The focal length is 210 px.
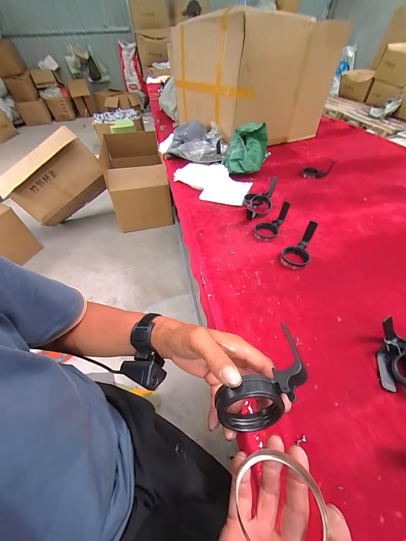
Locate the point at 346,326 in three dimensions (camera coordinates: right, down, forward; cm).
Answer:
(29.6, 11.5, 42.8)

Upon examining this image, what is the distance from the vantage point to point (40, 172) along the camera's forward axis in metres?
1.40

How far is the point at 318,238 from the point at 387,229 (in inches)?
8.74

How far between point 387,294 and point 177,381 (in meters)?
0.86

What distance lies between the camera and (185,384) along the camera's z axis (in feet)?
3.12

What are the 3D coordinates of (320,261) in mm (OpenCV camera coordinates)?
(318, -25, 560)

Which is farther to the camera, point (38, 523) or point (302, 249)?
point (302, 249)

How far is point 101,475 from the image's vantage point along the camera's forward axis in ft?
0.92

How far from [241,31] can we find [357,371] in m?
1.19

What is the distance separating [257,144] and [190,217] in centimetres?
56.5

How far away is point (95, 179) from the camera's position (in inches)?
62.39

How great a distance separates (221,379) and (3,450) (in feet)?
0.64

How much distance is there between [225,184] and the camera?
800 mm

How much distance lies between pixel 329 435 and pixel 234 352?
22.2 cm

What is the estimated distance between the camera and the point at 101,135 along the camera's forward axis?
1513mm

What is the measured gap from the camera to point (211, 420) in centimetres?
24.5

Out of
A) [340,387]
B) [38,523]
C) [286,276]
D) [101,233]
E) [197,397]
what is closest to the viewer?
[38,523]

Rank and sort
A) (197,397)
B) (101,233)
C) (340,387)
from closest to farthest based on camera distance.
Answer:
(340,387)
(197,397)
(101,233)

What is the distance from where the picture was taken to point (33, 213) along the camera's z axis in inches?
54.01

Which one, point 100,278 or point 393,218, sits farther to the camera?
point 100,278

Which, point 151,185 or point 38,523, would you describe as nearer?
point 38,523

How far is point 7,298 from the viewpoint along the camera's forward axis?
0.21 m

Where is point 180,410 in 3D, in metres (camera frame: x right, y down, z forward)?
(-0.097, 0.609, 0.900)
